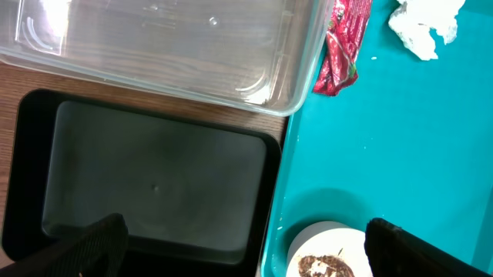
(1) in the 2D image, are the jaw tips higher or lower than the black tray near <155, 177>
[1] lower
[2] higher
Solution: 1
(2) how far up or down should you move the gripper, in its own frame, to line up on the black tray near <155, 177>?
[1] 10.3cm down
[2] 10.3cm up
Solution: 1
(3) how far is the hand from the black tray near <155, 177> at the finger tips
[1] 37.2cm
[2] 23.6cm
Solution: 2
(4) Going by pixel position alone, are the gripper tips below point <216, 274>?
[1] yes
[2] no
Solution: 2
